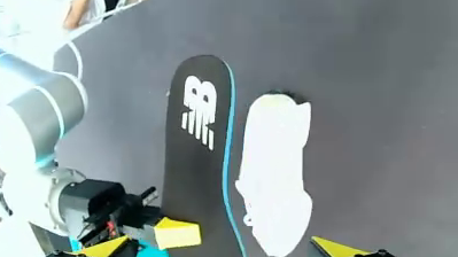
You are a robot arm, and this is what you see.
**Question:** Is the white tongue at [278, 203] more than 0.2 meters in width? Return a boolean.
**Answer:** False

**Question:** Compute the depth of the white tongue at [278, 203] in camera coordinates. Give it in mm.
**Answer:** 352 millimeters.

